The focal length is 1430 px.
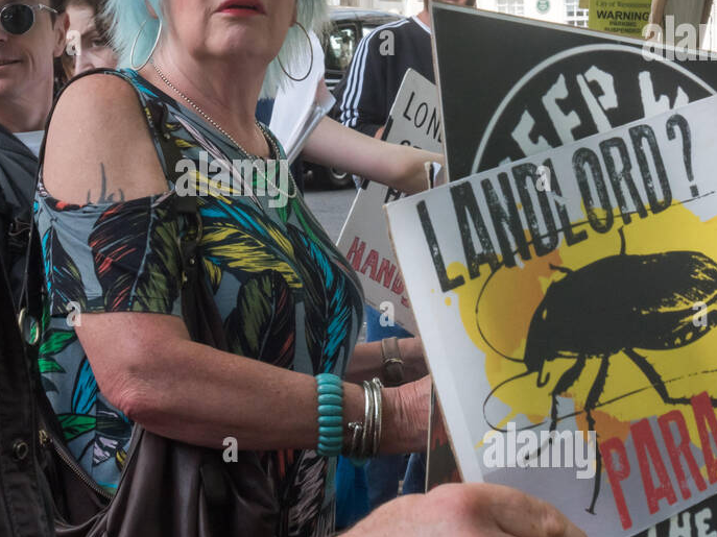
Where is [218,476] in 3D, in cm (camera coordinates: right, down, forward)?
(-20, 29, 201)

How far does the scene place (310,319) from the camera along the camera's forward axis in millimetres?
2195

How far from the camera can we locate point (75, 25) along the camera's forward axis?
14.8ft

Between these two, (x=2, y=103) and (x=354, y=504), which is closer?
(x=354, y=504)

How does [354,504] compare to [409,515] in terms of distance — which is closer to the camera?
[409,515]

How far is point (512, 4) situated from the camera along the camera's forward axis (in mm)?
53113

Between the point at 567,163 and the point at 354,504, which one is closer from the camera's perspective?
the point at 567,163

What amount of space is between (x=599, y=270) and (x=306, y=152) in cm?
301

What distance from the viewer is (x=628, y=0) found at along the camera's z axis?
5.09 m

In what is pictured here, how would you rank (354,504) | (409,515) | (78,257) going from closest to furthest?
(409,515) < (78,257) < (354,504)

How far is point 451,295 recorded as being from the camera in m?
1.76

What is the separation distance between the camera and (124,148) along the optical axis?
84.2 inches

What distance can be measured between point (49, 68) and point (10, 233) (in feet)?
3.24

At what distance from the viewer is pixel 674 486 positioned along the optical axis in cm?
183

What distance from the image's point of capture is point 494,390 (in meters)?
1.75

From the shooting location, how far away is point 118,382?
1.99 m

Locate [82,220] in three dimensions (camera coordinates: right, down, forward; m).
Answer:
(-0.40, -0.07, 2.08)

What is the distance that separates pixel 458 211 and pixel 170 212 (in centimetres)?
51

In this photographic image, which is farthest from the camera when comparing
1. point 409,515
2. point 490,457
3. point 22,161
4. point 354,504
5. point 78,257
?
point 22,161

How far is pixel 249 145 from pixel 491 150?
2.32 feet

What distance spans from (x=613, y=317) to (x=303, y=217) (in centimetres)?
68

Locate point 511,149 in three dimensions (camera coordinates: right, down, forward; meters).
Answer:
(0.19, -0.15, 1.84)

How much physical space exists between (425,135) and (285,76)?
124cm
